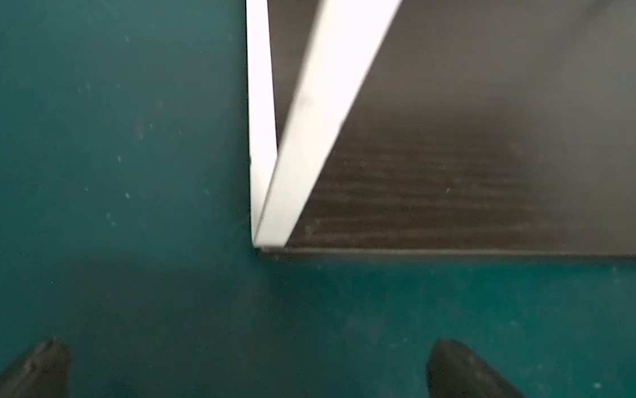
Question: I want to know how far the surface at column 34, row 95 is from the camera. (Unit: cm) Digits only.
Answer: 15.7

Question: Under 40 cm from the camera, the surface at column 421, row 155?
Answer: Yes

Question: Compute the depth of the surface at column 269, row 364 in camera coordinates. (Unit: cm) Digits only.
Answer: 13.8

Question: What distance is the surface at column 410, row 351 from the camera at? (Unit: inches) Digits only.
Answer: 6.0

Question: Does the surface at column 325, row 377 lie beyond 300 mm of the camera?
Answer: No

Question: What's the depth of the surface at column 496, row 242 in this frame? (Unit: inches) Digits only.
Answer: 6.9

